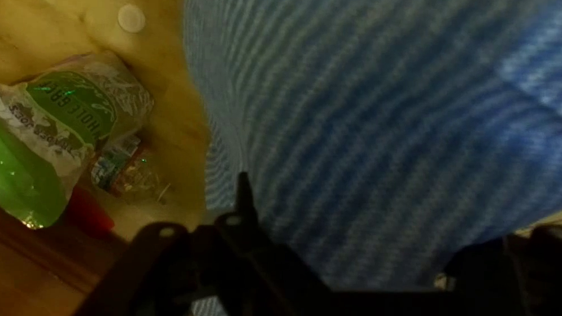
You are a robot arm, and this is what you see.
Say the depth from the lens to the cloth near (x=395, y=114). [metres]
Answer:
0.110 metres.
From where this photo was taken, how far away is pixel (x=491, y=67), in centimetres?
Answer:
10.1 centimetres.
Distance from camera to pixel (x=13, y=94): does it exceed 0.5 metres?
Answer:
No.
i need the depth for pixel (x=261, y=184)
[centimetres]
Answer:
12.3 centimetres.
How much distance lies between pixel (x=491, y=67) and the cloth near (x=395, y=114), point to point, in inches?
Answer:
0.9 inches.
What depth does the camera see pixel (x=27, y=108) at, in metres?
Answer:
0.314 metres.
